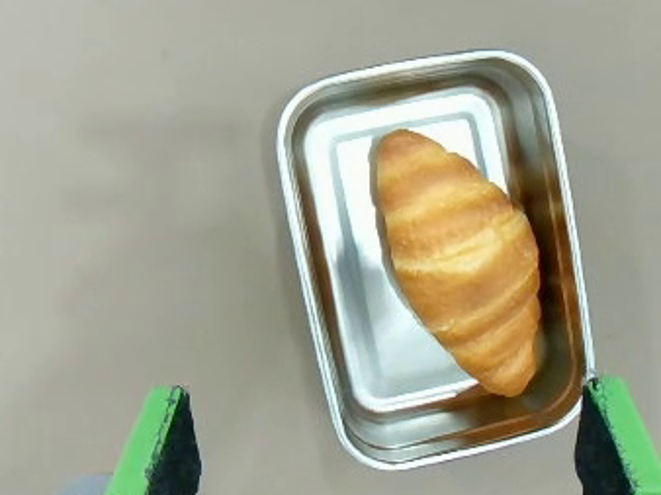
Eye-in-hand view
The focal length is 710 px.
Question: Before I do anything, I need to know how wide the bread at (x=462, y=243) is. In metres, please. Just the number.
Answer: 0.067

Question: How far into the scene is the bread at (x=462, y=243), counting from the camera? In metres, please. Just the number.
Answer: 0.321

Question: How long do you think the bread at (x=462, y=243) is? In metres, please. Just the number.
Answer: 0.130

